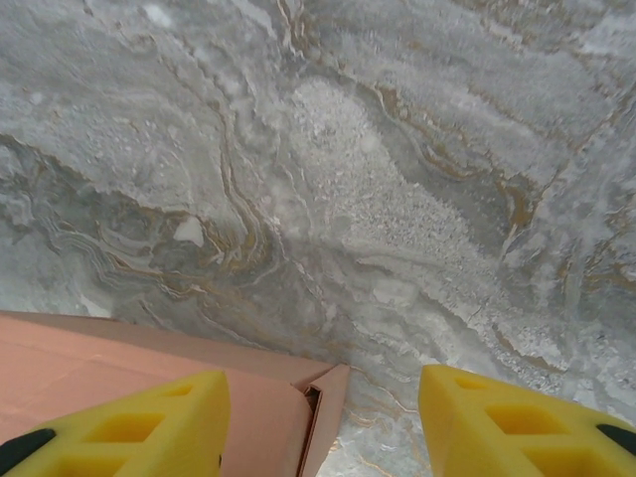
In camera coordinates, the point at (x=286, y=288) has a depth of 0.230 m.
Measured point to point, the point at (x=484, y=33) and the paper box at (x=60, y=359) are 0.283 m apart.
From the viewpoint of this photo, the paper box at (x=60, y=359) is 0.129 m away.
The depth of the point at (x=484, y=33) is 0.246 m.
